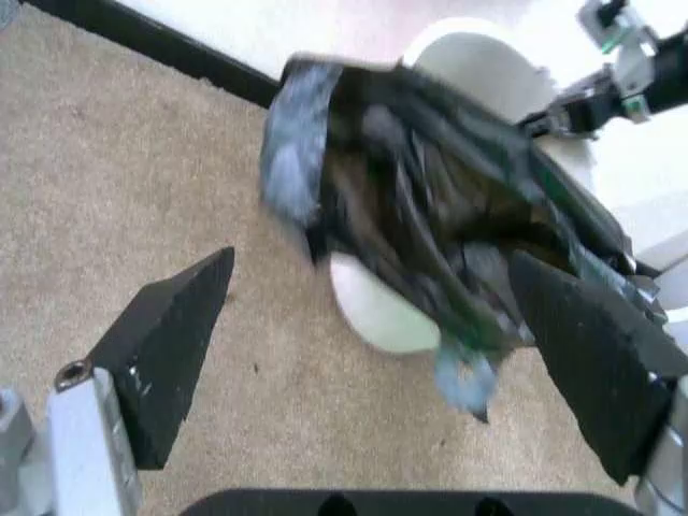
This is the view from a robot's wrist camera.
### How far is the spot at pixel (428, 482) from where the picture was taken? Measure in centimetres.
About 45.4 centimetres

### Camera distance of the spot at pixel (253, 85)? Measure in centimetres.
About 62.2 centimetres

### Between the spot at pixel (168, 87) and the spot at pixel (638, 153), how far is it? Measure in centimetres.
About 88.5 centimetres

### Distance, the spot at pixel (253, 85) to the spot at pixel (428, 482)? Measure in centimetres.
About 55.6 centimetres

